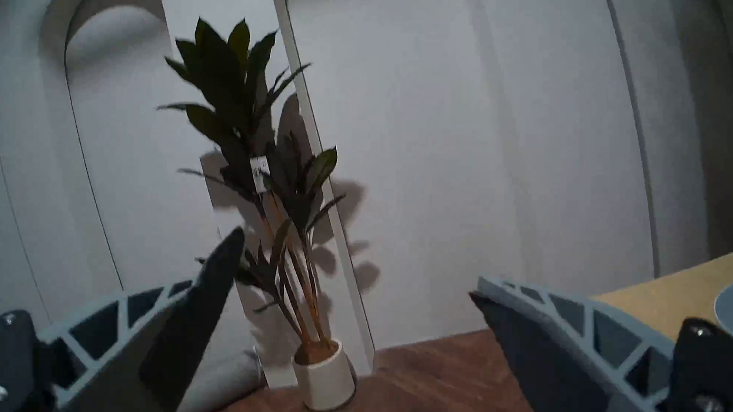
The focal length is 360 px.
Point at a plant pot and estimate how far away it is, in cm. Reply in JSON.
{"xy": [327, 386], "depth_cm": 134.9}
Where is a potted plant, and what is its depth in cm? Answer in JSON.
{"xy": [271, 174], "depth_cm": 135.8}
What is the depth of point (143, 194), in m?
1.78
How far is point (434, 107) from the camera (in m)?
1.58
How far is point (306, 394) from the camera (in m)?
1.38
